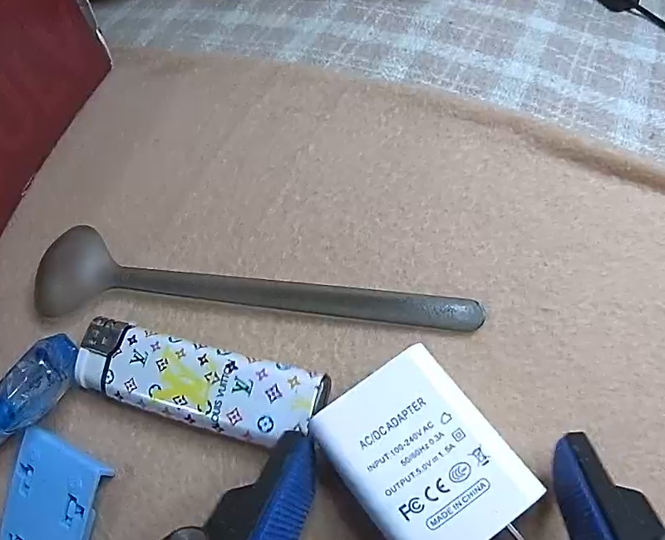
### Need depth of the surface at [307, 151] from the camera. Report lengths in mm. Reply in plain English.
The distance from the camera to the surface at [307, 151] is 185 millimeters.

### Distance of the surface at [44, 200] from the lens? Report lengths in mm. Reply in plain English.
From the lens, the surface at [44, 200] is about 205 millimeters away.

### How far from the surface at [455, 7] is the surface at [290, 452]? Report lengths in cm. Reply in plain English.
The surface at [455, 7] lies at a distance from the surface at [290, 452] of about 21.1 centimeters.

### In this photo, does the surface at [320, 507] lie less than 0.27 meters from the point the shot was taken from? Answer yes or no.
Yes.

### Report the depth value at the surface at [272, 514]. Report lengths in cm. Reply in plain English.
Looking through the camera, the surface at [272, 514] is about 8.9 centimeters away.

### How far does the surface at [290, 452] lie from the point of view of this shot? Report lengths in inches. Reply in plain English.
The depth of the surface at [290, 452] is 4.4 inches.

